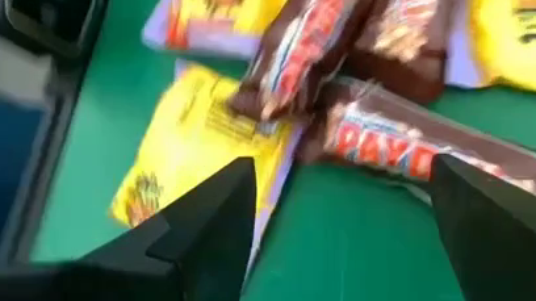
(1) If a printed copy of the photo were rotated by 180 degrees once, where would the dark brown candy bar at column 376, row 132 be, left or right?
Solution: left
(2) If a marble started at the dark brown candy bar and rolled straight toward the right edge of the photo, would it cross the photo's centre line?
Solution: no
